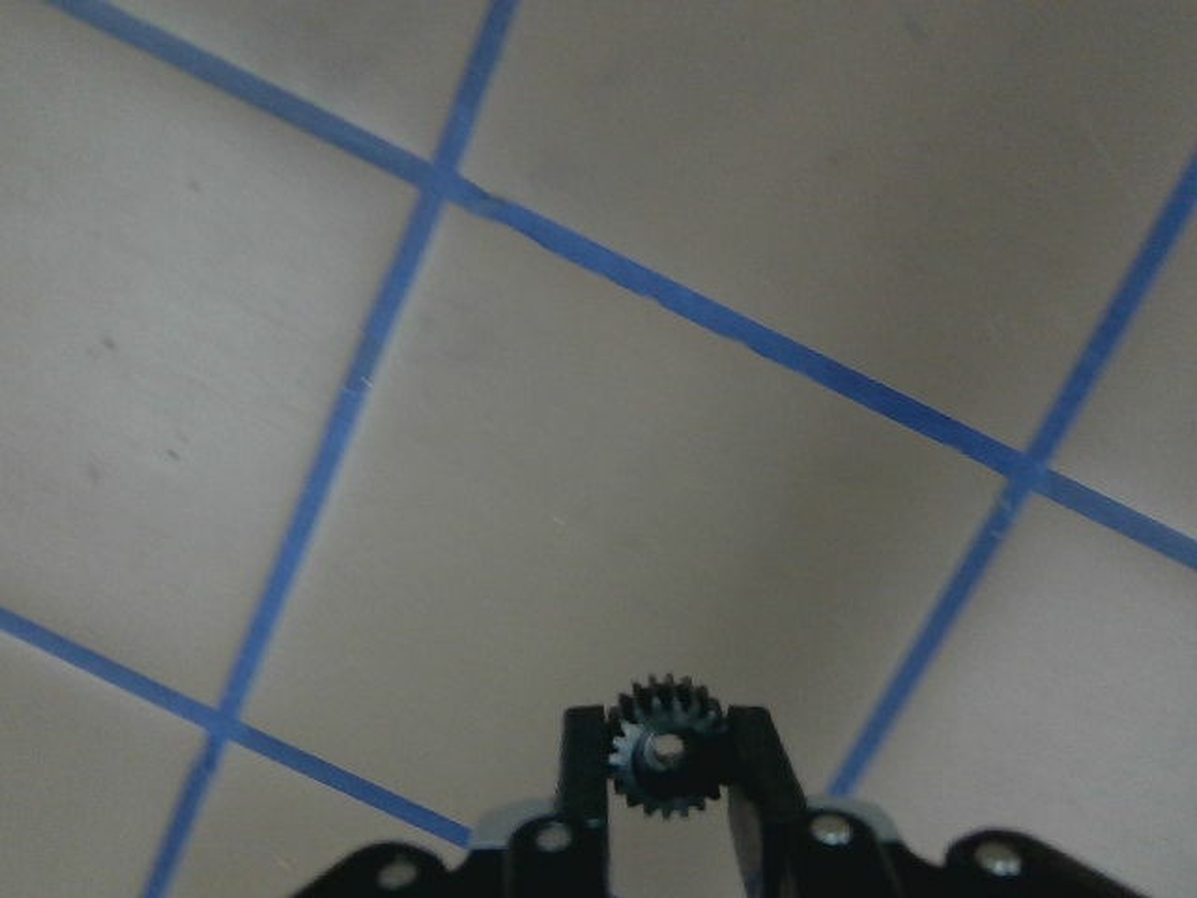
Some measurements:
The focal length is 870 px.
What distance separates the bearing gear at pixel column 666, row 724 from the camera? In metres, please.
Estimated at 0.146 metres.

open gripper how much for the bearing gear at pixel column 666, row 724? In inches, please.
I'd estimate 0.7 inches.

